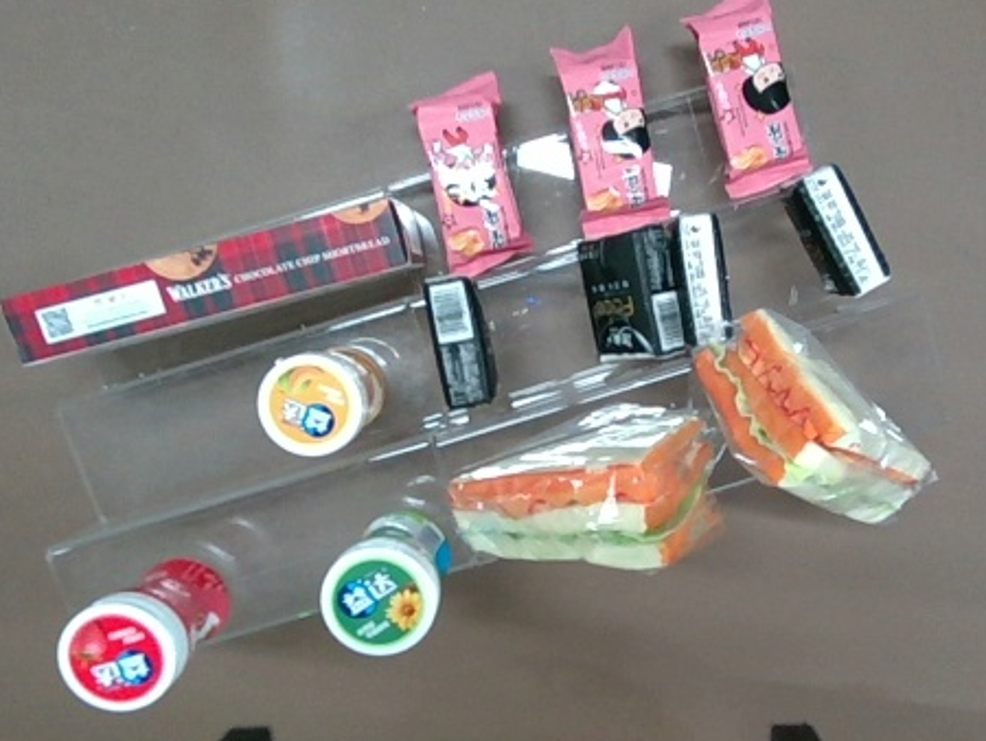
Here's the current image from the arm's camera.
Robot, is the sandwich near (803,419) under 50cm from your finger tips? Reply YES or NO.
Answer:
YES
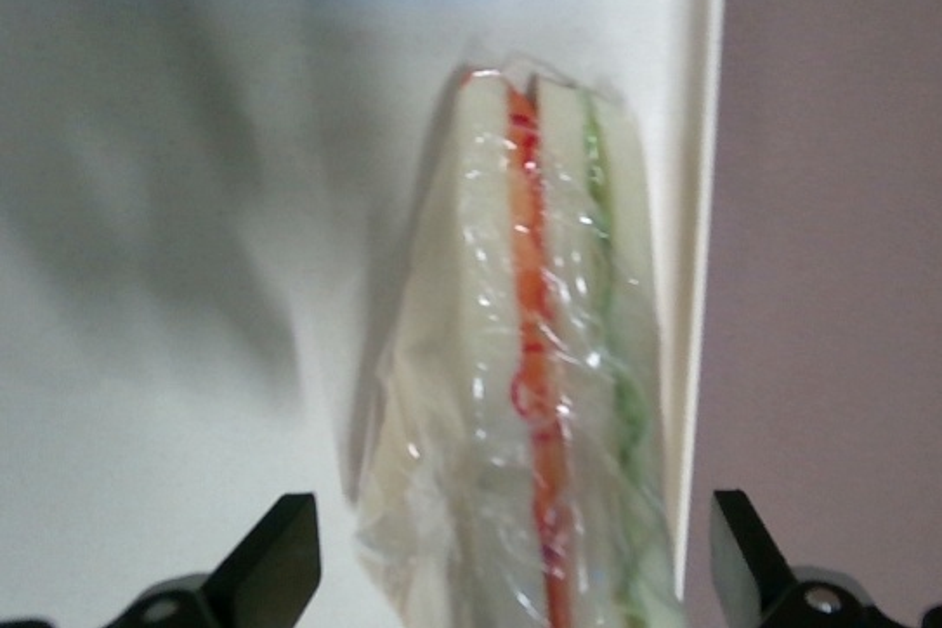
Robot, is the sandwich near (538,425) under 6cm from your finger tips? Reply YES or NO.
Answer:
YES
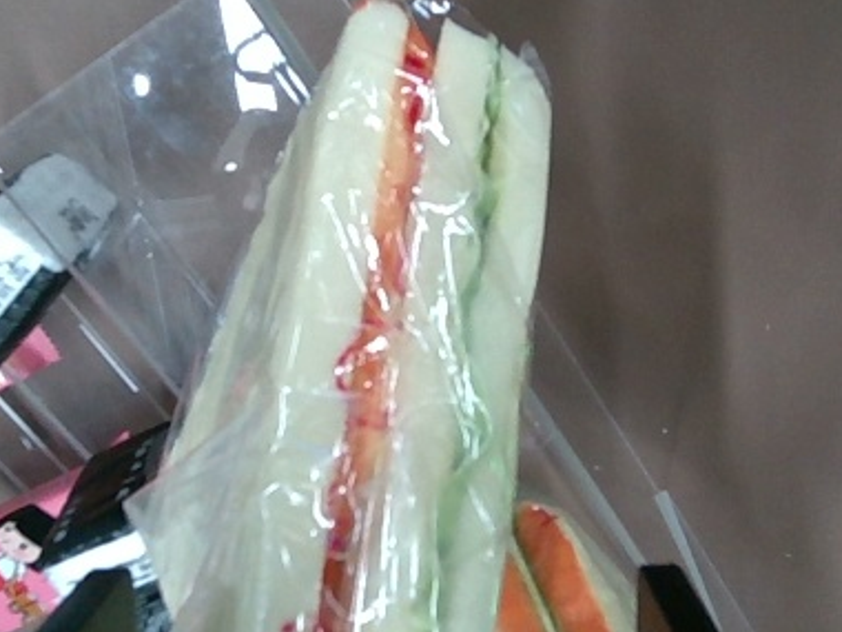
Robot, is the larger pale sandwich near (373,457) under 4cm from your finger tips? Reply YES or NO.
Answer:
YES
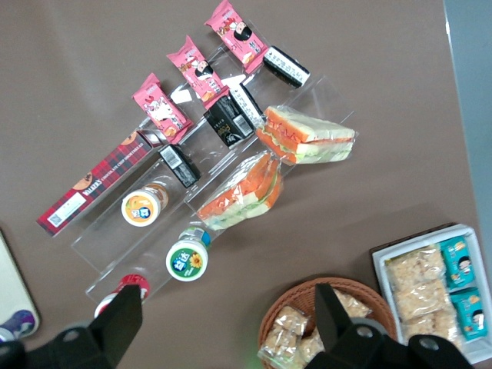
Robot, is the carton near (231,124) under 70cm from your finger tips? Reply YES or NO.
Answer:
YES
